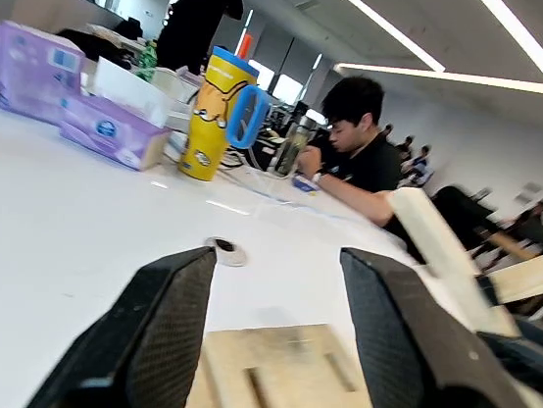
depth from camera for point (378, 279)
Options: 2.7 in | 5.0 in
2.7 in
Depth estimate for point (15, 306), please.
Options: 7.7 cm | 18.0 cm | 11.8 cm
18.0 cm
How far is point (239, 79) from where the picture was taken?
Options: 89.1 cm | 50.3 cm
50.3 cm
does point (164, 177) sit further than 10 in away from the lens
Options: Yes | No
Yes
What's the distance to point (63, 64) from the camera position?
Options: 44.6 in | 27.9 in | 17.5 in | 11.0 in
17.5 in
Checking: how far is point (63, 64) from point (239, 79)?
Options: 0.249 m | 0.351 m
0.249 m
